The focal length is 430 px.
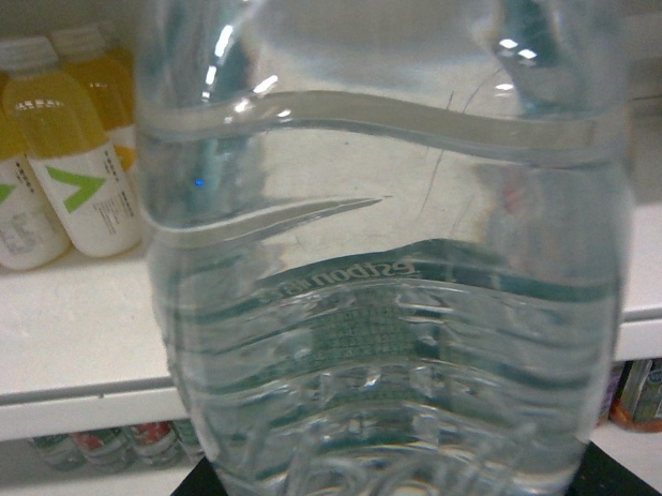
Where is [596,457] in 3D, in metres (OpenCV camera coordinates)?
(0.040, 0.032, 0.063)

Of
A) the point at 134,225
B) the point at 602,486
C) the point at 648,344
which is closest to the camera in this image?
the point at 602,486

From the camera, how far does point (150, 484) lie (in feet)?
1.701

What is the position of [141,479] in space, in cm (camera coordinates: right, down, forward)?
(-23.3, 28.6, 52.1)

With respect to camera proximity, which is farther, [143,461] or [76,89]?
[143,461]

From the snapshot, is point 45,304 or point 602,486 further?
point 45,304

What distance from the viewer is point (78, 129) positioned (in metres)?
0.337

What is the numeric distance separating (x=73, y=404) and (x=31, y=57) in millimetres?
275

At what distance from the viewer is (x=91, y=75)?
13.89 inches

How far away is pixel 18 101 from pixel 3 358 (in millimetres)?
202

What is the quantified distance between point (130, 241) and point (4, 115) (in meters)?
0.134

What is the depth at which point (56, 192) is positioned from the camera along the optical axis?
36.8cm

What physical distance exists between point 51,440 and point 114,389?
0.960 ft

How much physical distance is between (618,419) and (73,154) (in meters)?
0.632

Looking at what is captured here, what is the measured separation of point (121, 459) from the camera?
512 millimetres

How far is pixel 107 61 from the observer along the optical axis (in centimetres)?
36.1

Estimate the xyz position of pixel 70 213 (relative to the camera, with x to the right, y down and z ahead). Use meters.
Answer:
(-0.229, -0.030, 0.378)

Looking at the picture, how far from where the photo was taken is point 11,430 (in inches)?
11.59

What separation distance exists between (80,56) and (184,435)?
0.403 m

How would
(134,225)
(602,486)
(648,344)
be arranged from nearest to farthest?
(602,486)
(648,344)
(134,225)

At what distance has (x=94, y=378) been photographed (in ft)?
1.006

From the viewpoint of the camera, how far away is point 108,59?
363mm
